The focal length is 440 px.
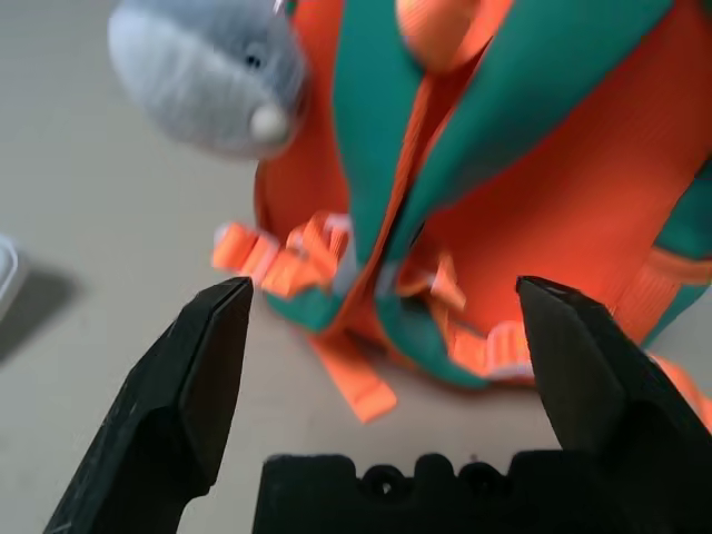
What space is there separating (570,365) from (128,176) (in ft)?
1.366

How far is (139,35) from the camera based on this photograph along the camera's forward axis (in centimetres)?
15.0

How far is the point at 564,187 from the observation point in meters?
0.186

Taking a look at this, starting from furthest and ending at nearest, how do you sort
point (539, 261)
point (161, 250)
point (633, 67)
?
point (161, 250) → point (539, 261) → point (633, 67)

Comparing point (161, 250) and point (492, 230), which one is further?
point (161, 250)

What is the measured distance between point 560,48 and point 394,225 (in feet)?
0.258

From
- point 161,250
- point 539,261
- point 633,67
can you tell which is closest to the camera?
point 633,67

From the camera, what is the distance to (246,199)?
39.3 cm

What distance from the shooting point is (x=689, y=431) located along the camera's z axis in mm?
64

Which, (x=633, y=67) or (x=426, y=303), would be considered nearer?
(x=633, y=67)

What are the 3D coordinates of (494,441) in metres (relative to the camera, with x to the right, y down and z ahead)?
(0.085, 0.103, 0.253)

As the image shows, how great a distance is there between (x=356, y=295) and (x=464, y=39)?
0.101 metres

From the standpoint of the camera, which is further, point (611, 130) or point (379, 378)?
point (379, 378)

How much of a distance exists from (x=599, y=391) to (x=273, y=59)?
0.145 meters

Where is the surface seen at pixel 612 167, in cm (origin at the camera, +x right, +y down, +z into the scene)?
(10.9, -4.0, 17.9)

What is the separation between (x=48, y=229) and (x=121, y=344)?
0.466ft

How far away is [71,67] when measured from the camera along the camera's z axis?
556 mm

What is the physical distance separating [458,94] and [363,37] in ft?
0.122

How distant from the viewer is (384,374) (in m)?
0.280

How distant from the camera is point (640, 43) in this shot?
143mm

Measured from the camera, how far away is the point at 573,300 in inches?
3.84

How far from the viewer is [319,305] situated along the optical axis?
0.215 metres

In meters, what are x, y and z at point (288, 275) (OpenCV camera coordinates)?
(-0.032, 0.006, 0.236)
